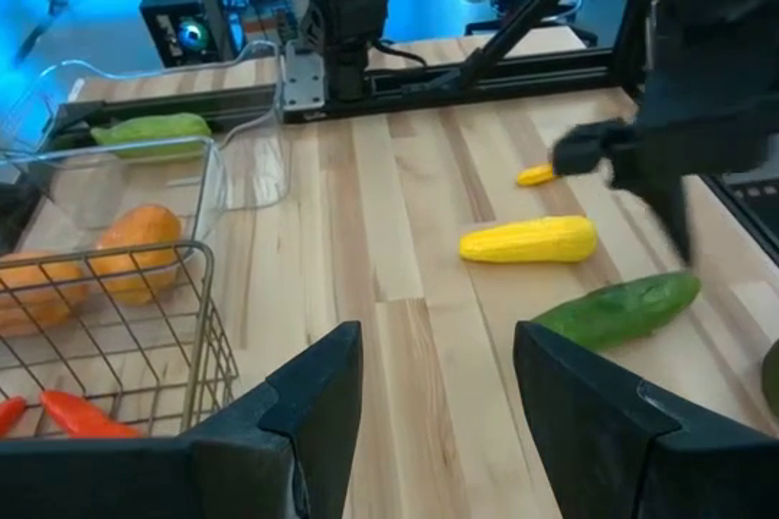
Along the gripper's pointing direction, how far is the fingertip plane from the cucumber at (x=612, y=309)?
A: 109.2 cm
B: 239.8 cm
C: 22.6 cm
D: 49.7 cm
Answer:
C
The cucumber at (x=612, y=309), left or right of the fingertips, and how much?
A: right 15.5 cm
B: left 15.5 cm
Answer:
A
